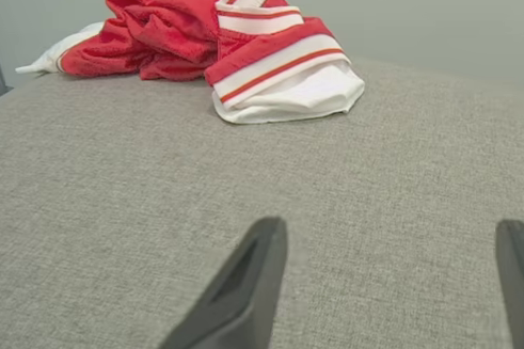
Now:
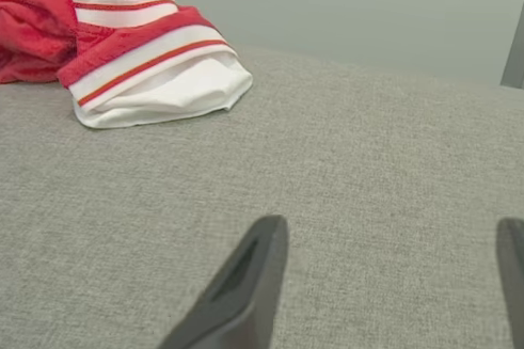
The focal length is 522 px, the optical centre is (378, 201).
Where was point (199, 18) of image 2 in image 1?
[323, 29]
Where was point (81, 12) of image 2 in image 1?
[223, 19]
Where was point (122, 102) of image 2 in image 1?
[258, 101]
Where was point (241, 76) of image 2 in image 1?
[356, 83]
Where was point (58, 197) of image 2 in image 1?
[208, 181]
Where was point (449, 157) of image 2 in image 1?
out of view
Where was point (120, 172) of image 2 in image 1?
[258, 162]
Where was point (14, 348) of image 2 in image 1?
[187, 305]
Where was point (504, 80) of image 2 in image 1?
out of view
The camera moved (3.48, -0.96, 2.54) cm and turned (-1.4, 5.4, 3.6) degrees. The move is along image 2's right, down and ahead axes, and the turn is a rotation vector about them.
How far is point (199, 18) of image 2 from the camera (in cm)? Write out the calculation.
In image 1: (323, 29)
Lens distortion: small
With the camera's turn undone = (323, 29) rotated by (1.4, -5.4, -3.6) degrees = (261, 17)
Parallax in x = 261 - 199 = 62 px
Pixels from centre = 261 - 378 = -117 px
Depth = (focal length * move right - pixels from centre * move ahead) / parallax = (522 * 3.48 - (-117) * 2.54) / 62 = (1816.56 - (-297.18)) / 62 = 2113.74 / 62 = 34.1 cm
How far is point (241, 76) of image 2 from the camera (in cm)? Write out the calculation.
In image 1: (356, 83)
Lens distortion: small
With the camera's turn undone = (356, 83) rotated by (1.4, -5.4, -3.6) degrees = (298, 72)
Parallax in x = 298 - 241 = 57 px
Pixels from centre = 298 - 378 = -80 px
Depth = (focal length * move right - pixels from centre * move ahead) / parallax = (522 * 3.48 - (-80) * 2.54) / 57 = (1816.56 - (-203.2)) / 57 = 2019.76 / 57 = 35.4 cm
